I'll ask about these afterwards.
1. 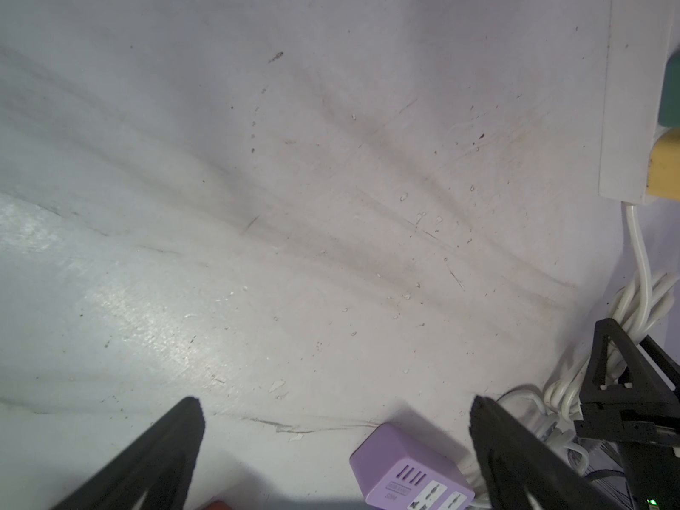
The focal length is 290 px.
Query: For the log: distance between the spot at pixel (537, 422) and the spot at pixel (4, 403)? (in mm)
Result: Approximately 484 mm.
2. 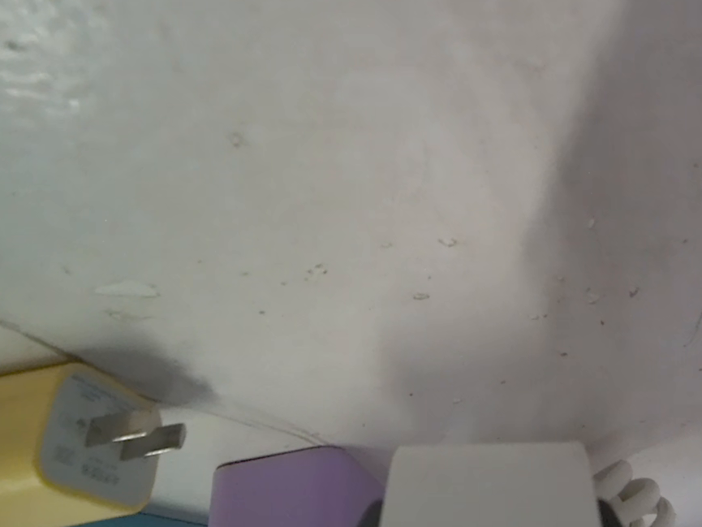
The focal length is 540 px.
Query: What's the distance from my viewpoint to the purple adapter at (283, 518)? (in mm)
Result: Approximately 209 mm.
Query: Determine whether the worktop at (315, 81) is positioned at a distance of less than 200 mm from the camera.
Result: Yes.
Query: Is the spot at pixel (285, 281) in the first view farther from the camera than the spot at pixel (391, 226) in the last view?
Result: Yes.
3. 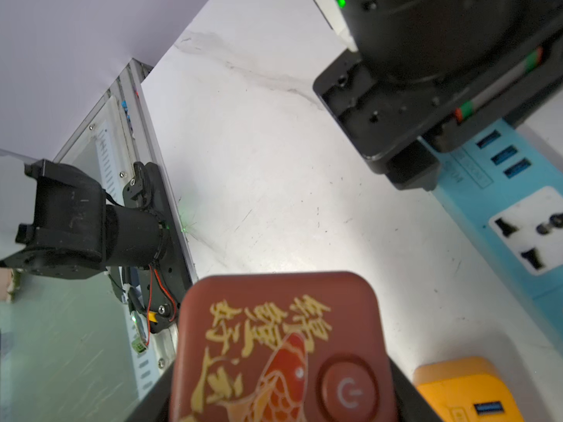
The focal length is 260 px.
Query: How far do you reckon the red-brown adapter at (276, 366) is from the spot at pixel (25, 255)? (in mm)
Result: Approximately 236 mm.
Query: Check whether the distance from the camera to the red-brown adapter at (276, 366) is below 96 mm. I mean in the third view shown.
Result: Yes.
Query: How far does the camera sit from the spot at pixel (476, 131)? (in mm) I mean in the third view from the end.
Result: Approximately 173 mm.
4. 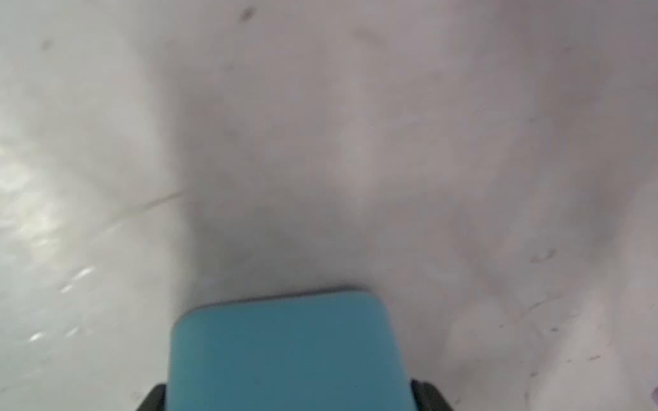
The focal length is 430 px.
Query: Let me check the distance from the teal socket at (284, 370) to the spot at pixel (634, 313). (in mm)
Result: Approximately 107 mm.
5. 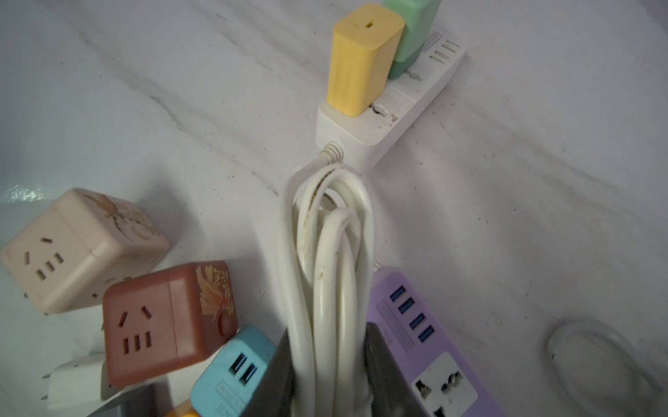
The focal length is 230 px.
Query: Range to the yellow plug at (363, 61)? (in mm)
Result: Approximately 129 mm.
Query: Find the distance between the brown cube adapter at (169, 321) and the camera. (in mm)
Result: Approximately 139 mm.
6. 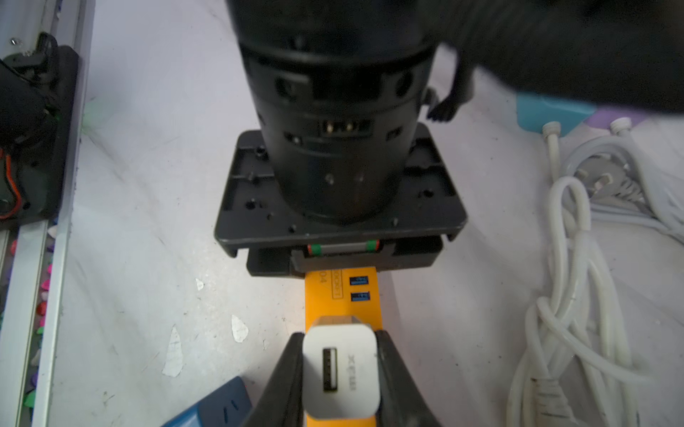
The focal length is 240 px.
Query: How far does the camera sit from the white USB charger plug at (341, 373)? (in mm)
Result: Approximately 77 mm.
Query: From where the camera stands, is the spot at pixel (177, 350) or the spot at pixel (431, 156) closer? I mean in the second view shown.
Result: The spot at pixel (431, 156).
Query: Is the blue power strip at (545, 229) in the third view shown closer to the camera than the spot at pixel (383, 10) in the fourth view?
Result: No.
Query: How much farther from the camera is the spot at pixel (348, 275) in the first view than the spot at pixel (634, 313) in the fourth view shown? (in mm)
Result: 47 mm.
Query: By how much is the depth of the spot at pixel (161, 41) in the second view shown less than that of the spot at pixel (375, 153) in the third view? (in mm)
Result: 29 mm.
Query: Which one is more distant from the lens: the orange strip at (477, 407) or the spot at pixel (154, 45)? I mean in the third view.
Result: The spot at pixel (154, 45).
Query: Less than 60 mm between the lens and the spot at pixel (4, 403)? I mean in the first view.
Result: No.
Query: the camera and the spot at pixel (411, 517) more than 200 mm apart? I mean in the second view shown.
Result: No.
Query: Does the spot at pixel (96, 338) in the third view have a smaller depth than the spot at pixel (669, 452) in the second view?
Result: No.
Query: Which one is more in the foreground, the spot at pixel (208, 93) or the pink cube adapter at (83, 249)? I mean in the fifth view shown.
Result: The pink cube adapter at (83, 249).
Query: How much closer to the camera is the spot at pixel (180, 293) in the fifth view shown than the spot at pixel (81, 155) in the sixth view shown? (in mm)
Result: 85 mm.
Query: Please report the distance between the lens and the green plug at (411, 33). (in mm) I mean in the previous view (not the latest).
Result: Approximately 151 mm.
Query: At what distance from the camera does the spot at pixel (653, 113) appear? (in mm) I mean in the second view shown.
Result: Approximately 81 mm.
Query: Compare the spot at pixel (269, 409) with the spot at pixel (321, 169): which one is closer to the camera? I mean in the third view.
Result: The spot at pixel (269, 409).
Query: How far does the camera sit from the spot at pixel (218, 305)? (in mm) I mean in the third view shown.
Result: Approximately 68 mm.
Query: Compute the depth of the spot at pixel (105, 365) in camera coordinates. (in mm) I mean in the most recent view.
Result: Approximately 168 mm.
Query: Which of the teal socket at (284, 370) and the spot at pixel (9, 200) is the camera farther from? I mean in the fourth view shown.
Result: The teal socket at (284, 370).
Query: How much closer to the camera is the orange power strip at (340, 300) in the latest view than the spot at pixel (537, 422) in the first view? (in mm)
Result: 205 mm.
